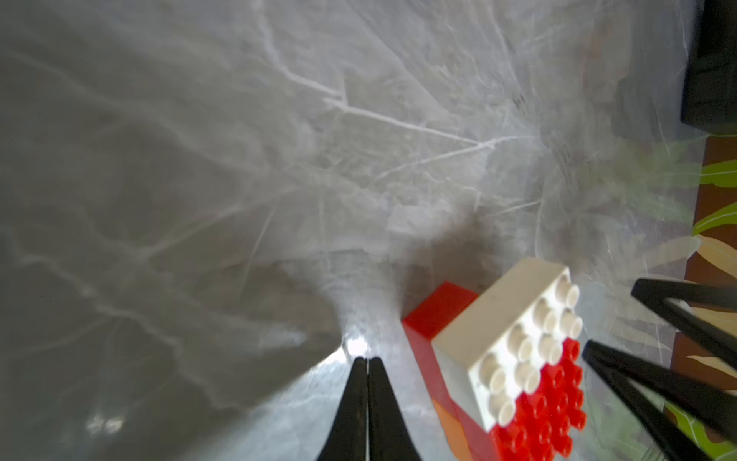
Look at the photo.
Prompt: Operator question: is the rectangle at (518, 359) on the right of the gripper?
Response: Yes

